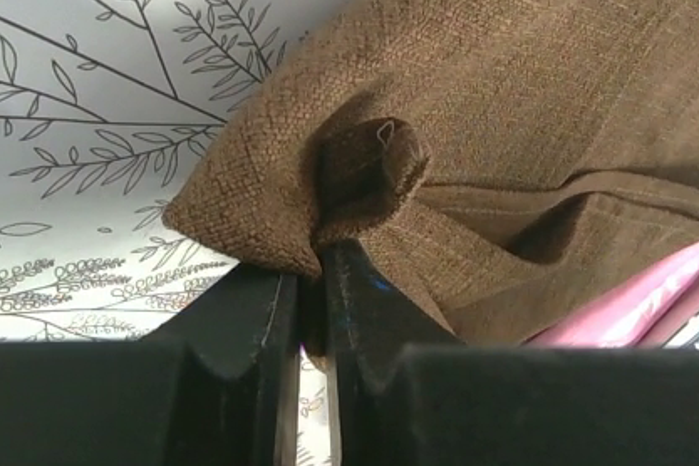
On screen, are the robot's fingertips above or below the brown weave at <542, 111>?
below
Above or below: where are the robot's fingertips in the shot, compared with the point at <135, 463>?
above
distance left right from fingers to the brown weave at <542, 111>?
right by 69 mm
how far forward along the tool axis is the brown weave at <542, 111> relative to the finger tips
54 mm
